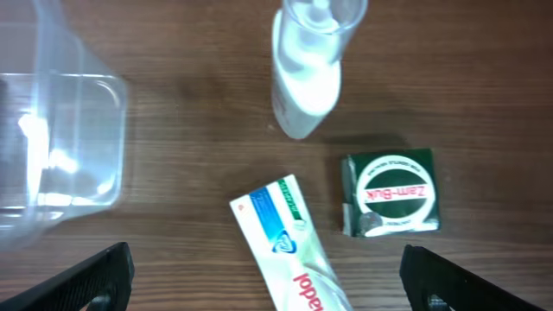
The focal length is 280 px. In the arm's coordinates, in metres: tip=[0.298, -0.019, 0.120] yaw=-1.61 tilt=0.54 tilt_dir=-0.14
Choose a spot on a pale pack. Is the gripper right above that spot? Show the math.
Pale pack: pixel (271, 212)
Spot straight below the gripper: (265, 220)
Offset right in the image ≈ 0.005 m
Offset up in the image ≈ 0.005 m
Image right, in the arm's axes = (cos(yaw), sin(yaw)) = (cos(-1.61), sin(-1.61)) = (-0.039, -0.999)
Image up, in the arm's axes = (-sin(yaw), cos(yaw)) = (0.999, -0.039)
Move = offset right × image right + offset up × image up = 0.005 × (-0.039, -0.999) + 0.005 × (0.999, -0.039) = (0.005, -0.005) m
Goal = tip + move = (0.298, -0.019) + (0.005, -0.005) = (0.303, -0.024) m
Length of the move = √(0.005² + (-0.005)²) = 0.007 m
Lined up (within 0.02 m)? 0.007 < 0.02, so yes
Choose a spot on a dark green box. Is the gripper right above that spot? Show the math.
Dark green box: pixel (389, 180)
Spot straight below the gripper: (265, 220)
Offset right in the image ≈ 0.091 m
Offset up in the image ≈ 0.028 m
Image right, in the arm's axes = (cos(yaw), sin(yaw)) = (cos(-1.61), sin(-1.61)) = (-0.039, -0.999)
Image up, in the arm's axes = (-sin(yaw), cos(yaw)) = (0.999, -0.039)
Move = offset right × image right + offset up × image up = 0.091 × (-0.039, -0.999) + 0.028 × (0.999, -0.039) = (0.024, -0.092) m
Goal = tip + move = (0.298, -0.019) + (0.024, -0.092) = (0.322, -0.111) m
Length of the move = √(0.024² + (-0.092)²) = 0.095 m
Lined up (within 0.02 m)? 0.095 ≥ 0.02, so no
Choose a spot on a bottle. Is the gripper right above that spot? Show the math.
Bottle: pixel (315, 24)
Spot straight below the gripper: (265, 220)
Offset right in the image ≈ 0.015 m
Offset up in the image ≈ 0.084 m
Image right, in the arm's axes = (cos(yaw), sin(yaw)) = (cos(-1.61), sin(-1.61)) = (-0.039, -0.999)
Image up, in the arm's axes = (-sin(yaw), cos(yaw)) = (0.999, -0.039)
Move = offset right × image right + offset up × image up = 0.015 × (-0.039, -0.999) + 0.084 × (0.999, -0.039) = (0.083, -0.018) m
Goal = tip + move = (0.298, -0.019) + (0.083, -0.018) = (0.381, -0.037) m
Length of the move = √(0.083² + (-0.018)²) = 0.085 m
Lined up (within 0.02 m)? 0.085 ≥ 0.02, so no
